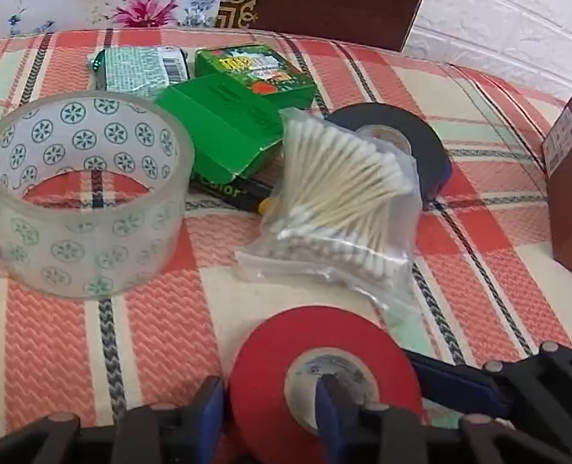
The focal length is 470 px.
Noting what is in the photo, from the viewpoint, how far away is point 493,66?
52.9 centimetres

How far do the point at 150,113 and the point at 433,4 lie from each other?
1.266 ft

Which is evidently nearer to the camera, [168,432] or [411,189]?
[168,432]

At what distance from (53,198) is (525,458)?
19.9 cm

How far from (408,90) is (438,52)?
0.595ft

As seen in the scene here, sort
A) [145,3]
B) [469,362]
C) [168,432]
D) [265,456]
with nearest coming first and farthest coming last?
[168,432] < [265,456] < [469,362] < [145,3]

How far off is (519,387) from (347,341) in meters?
0.061

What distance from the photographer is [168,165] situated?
18.9 cm

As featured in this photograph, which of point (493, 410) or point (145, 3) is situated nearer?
point (493, 410)

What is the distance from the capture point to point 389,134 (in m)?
0.249

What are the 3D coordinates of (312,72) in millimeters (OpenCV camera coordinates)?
(20, -119, 332)

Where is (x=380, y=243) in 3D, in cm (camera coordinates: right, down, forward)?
(4.0, 0.4, 19.2)

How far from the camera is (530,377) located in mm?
137

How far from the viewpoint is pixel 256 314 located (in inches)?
6.99

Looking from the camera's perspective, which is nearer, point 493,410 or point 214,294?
point 493,410

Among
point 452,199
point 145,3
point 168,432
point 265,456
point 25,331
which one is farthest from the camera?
point 145,3

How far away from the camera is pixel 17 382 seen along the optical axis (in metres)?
0.129

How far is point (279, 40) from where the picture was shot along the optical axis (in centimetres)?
36.2

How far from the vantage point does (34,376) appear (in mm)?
133

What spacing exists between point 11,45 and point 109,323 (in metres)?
0.249

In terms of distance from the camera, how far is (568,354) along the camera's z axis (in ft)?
0.473

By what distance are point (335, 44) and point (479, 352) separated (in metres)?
0.295

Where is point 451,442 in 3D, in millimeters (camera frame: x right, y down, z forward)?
(36, 44, 86)
